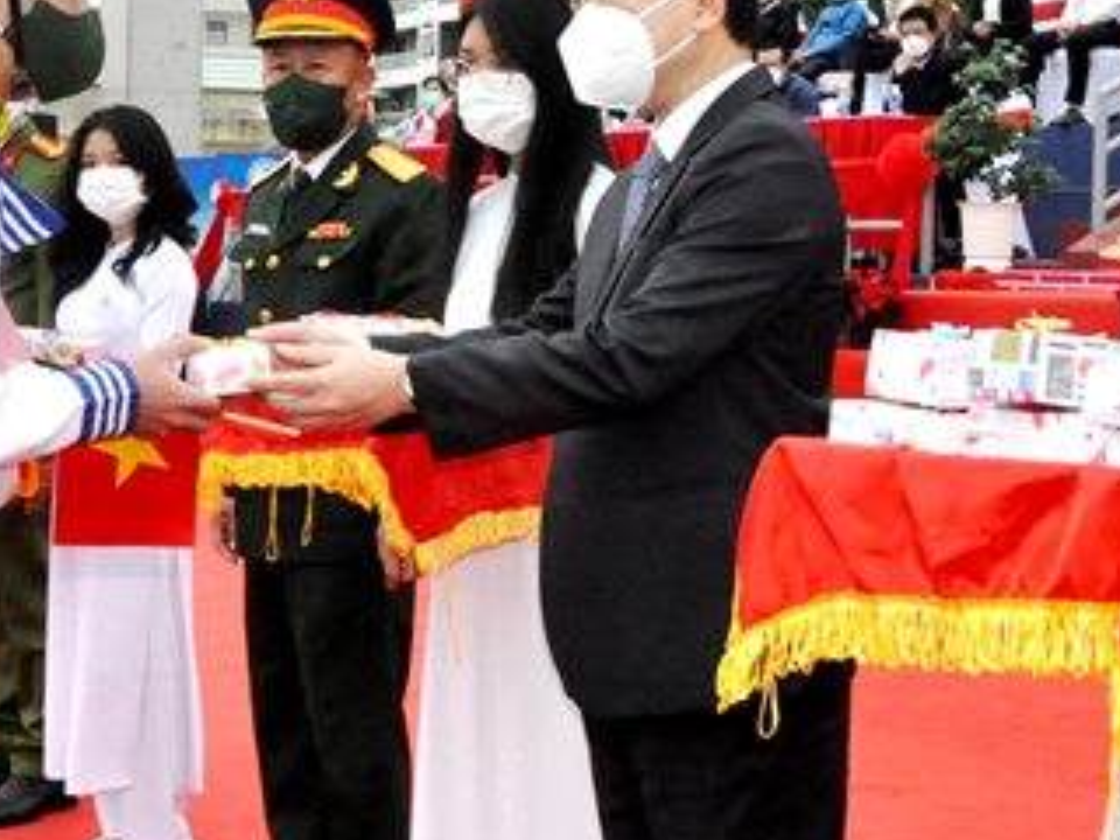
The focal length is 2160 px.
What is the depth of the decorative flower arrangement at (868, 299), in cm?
871.9
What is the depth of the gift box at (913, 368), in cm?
177.6
